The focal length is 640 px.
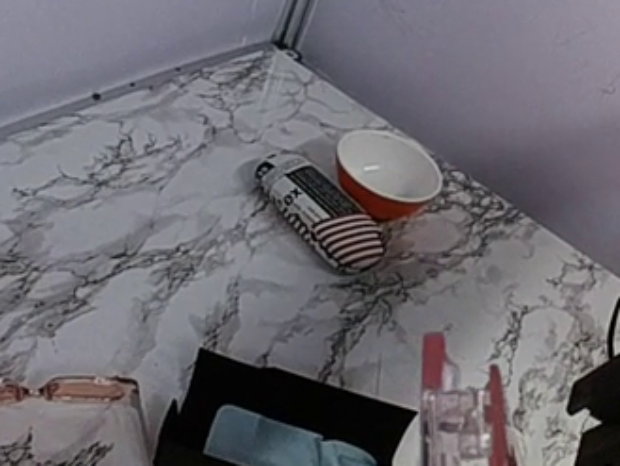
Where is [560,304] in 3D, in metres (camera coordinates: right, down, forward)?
(0.270, 0.082, 0.655)

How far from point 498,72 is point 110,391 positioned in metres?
0.612

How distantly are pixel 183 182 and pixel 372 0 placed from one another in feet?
1.355

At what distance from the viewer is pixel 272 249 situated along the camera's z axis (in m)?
0.601

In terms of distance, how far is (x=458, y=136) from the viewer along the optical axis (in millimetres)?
859

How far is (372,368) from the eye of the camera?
52.8 centimetres

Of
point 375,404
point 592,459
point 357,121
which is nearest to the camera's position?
point 592,459

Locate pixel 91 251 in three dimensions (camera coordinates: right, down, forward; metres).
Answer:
(-0.190, 0.019, 0.534)

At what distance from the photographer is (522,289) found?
656 mm

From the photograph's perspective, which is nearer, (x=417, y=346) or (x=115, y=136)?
(x=417, y=346)

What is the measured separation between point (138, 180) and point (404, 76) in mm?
431

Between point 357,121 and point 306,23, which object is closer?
point 357,121

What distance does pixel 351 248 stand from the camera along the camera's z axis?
23.15 inches

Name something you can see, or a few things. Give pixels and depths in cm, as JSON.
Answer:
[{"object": "open black case", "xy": [285, 451], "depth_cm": 43.6}, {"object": "red bowl", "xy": [389, 170], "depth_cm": 70.3}]

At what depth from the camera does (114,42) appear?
690 millimetres

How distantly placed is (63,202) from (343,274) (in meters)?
0.272

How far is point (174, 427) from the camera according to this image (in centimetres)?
42.3

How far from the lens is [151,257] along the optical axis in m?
0.549
